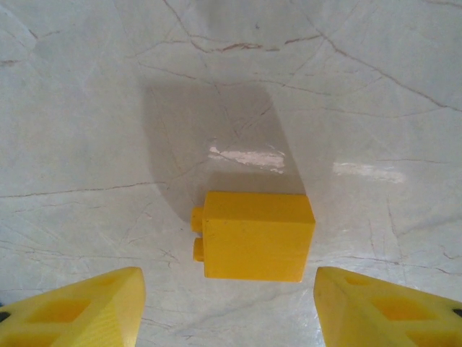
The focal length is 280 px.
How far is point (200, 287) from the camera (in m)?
0.140
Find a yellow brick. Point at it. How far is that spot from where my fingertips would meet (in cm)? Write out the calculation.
Where the fingertips would meet: pixel (229, 281), depth ≈ 9.3 cm
Yellow brick: pixel (256, 235), depth ≈ 9.8 cm
Ahead = object depth − fingertip depth = 9.8 − 9.3 = 0.5 cm
Right of the fingertips ≈ 0.9 cm
Down from the fingertips ≈ -1.4 cm
Total distance = √(ahead² + right² + down²) = √(0.5² + 0.9² + (-1.4)²) = 1.7 cm
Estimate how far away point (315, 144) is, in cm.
9.6
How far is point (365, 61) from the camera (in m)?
0.081
